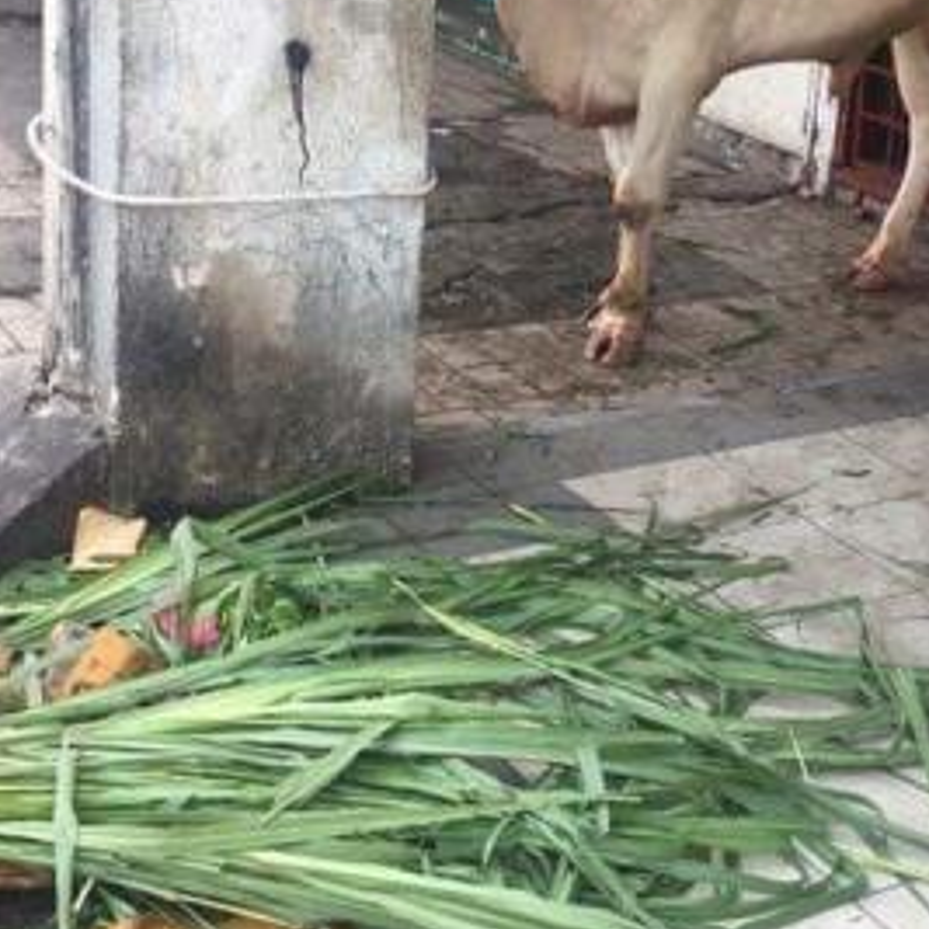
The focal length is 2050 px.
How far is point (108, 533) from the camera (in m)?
3.63
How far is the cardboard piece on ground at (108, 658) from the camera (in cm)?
318.4
